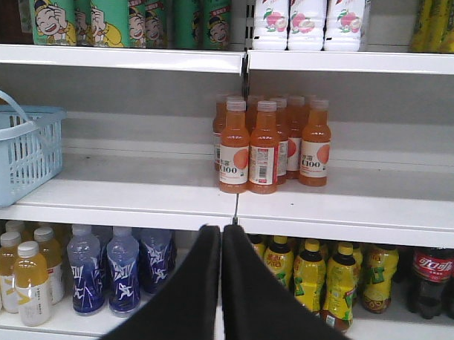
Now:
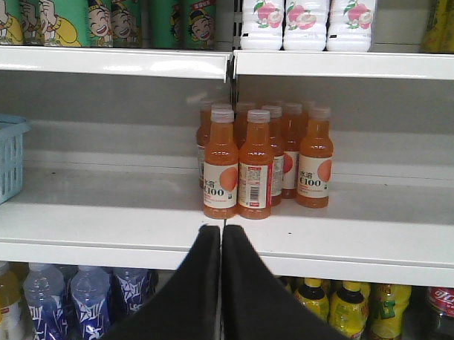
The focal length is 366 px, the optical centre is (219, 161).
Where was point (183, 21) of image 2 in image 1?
[202, 26]
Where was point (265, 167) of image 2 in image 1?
[272, 149]
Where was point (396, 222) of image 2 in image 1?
[384, 197]
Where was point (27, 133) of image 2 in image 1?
[64, 121]
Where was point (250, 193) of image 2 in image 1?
[259, 171]
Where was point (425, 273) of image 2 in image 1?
[404, 234]
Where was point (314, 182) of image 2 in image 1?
[314, 164]
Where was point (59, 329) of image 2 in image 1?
[96, 287]
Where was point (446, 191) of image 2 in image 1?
[432, 175]
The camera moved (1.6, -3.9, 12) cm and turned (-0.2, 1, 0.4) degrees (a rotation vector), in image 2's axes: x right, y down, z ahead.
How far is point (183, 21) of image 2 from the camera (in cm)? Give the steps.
Same point in image 1: (202, 26)
Lens distortion: small
Without the rotation = (202, 26) rotated by (0.2, -1, -0.4) degrees = (195, 25)
Parallax in x = 195 − 183 = 12 px
Pixels from centre = 195 − 219 = -24 px
Depth = (focal length × move right − pixels from centre × move ahead) / parallax = (366 × 1.6 − (-24) × 12) / 12 = (585.6 − (-288)) / 12 = 873.6 / 12 = 72.8 cm
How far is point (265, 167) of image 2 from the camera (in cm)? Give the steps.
Same point in image 1: (272, 149)
Lens distortion: small
Without the rotation = (272, 149) rotated by (0.2, -1, -0.4) degrees = (265, 147)
Parallax in y = 147 − 167 = -20 px
Pixels from centre = 147 − 161 = -14 px
Depth = (focal length × move down − pixels from centre × move ahead) / parallax = (366 × (-3.9) − (-14) × 12) / (-20) = (-1427.4 − (-168)) / (-20) = -1259.4 / (-20) = 63.0 cm
